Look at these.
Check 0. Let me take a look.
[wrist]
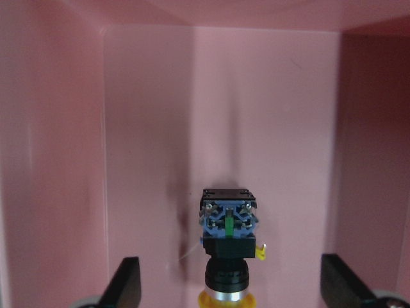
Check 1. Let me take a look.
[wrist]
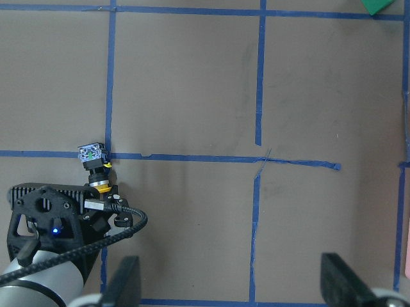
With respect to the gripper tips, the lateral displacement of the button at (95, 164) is 18 cm left.
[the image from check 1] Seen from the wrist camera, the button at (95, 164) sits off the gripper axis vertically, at 1 cm up.
